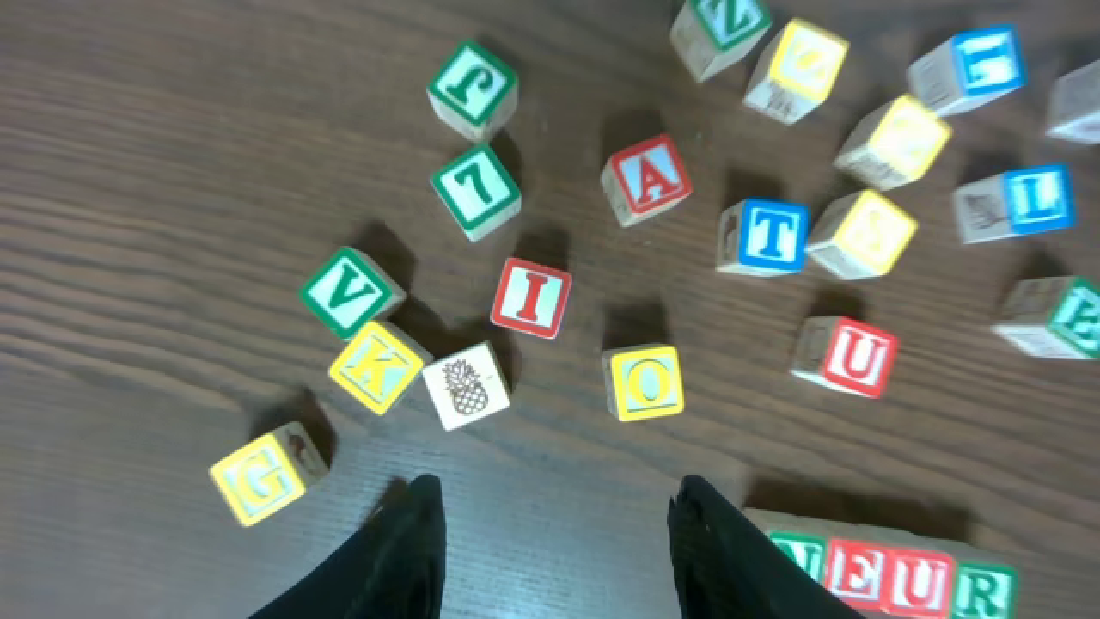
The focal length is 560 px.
<question>If this image were split down the middle into two tiles, which tile would lack the yellow cube near x=861, y=234, left or right? Format: JSON</question>
<answer>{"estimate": "left"}</answer>
<question>Would pushing the pineapple-picture cube near x=464, y=377 to the left, as seen from the camera, move it toward the yellow-faced cube near x=643, y=384? Format: JSON</question>
<answer>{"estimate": "no"}</answer>
<question>A curtain drawn across the picture starting from the left side would cover which first, the pineapple-picture cube near x=464, y=377 or the yellow cube near x=861, y=234? Format: JSON</question>
<answer>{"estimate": "the pineapple-picture cube"}</answer>
<question>Reading the picture as a north-up map, is the yellow cube near x=861, y=234 further north than the pineapple-picture cube near x=464, y=377? Format: JSON</question>
<answer>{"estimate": "yes"}</answer>
<question>With a gradient filter shading the upper part of the frame, which of the yellow cube near x=861, y=234 or the pineapple-picture cube near x=464, y=377 receives heavier shading? Format: JSON</question>
<answer>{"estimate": "the yellow cube"}</answer>
